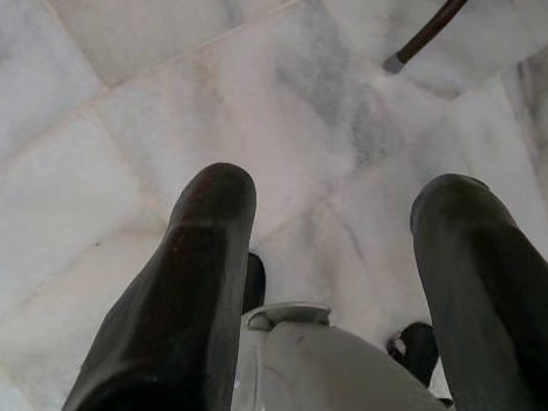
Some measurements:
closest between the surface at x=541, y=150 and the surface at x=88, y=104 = surface at x=88, y=104
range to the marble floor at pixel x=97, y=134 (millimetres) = 629
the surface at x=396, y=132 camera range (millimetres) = 715
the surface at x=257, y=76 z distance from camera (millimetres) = 672
